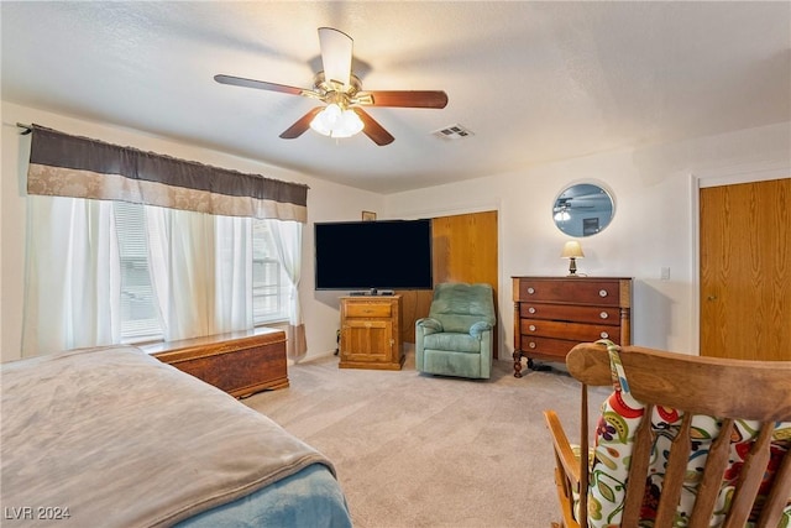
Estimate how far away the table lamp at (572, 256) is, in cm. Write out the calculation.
Opposite edges: (566, 241), (578, 275)
Physical size ≈ 35.4 cm
Apparent size = sqrt((578 - 566)^2 + (275 - 241)^2) = 36 px
Focal length ≈ 340 px
Distance = focal length * physical size / apparent size = 340 * 35.4 / 36 = 334.3 cm
